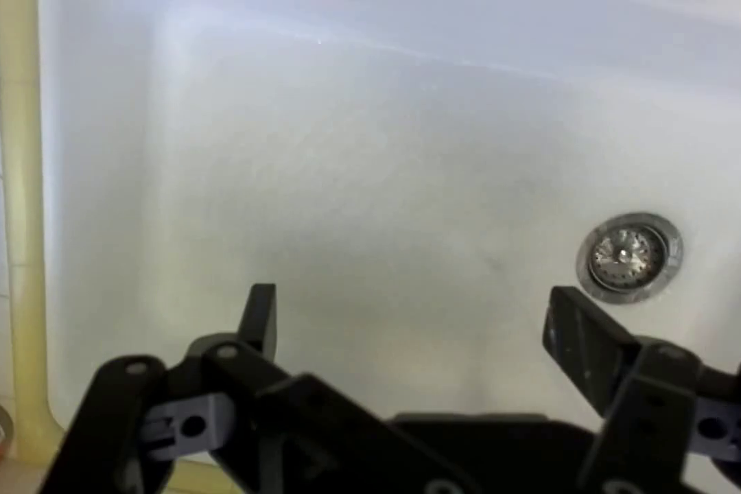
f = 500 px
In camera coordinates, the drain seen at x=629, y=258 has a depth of 57.0 cm.
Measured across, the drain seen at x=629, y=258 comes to 11.2 cm.
